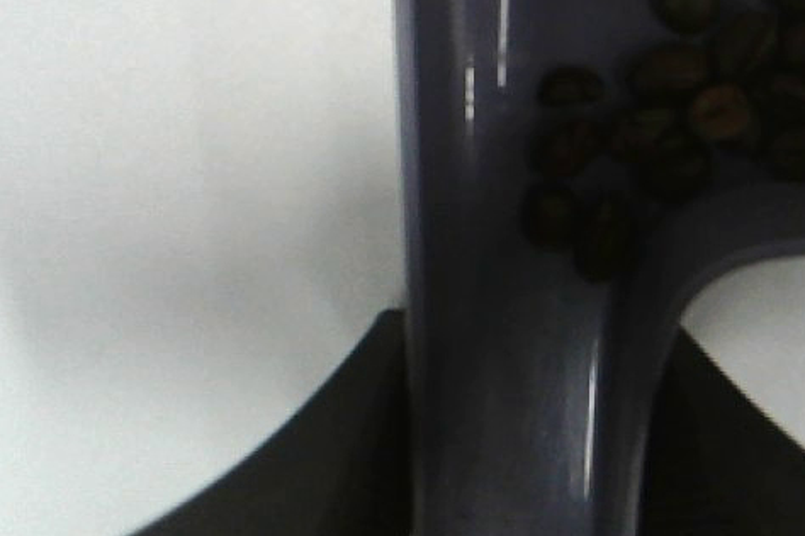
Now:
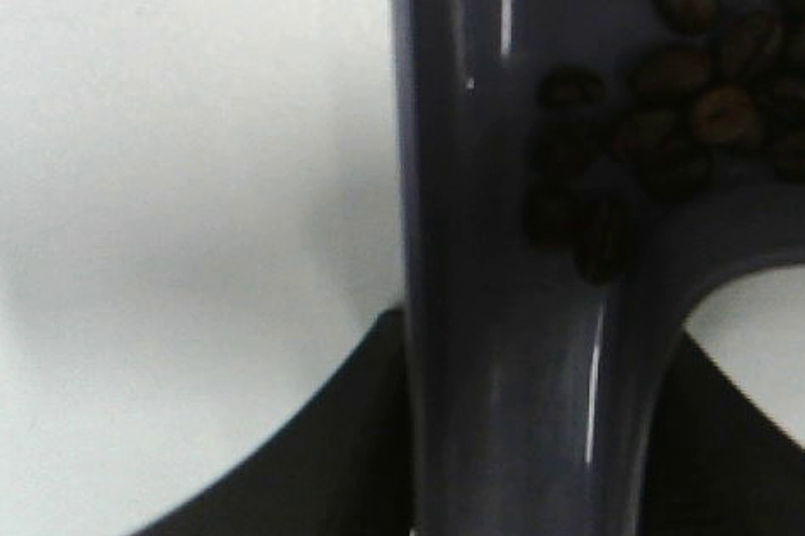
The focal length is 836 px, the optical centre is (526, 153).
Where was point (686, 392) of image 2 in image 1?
on the gripper
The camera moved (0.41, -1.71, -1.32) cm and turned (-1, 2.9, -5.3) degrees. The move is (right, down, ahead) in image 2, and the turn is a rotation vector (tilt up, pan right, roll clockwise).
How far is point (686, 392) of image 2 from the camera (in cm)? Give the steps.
In image 1: it moves with the camera, so can't triangulate
Estimated depth ≈ 9.4 cm
